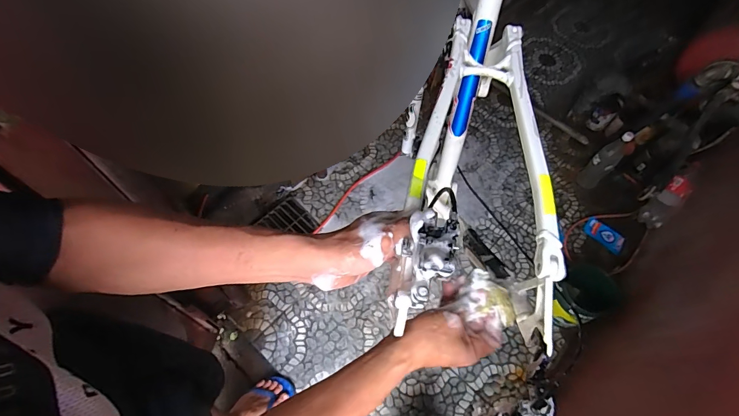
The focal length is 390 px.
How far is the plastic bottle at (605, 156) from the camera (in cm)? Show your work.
Edges: (579, 185), (633, 132)
Physical size ~ 29.6 cm
Apparent size = sqrt((633 - 579)**2 + (185 - 132)**2) = 76 px
Depth = focal length * physical size / apparent size = 390 * 29.6 / 76 = 151.9 cm
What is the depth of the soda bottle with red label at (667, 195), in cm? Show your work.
Edges: (699, 163), (642, 222)
Physical size ~ 29.2 cm
Apparent size = sqrt((699 - 642)**2 + (222 - 163)**2) = 82 px
Depth = focal length * physical size / apparent size = 390 * 29.2 / 82 = 138.9 cm
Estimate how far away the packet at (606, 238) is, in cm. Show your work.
Edges: (586, 222), (622, 249)
Physical size ~ 17.7 cm
Apparent size = sqrt((622 - 586)**2 + (249 - 222)**2) = 45 px
Depth = focal length * physical size / apparent size = 390 * 17.7 / 45 = 153.4 cm
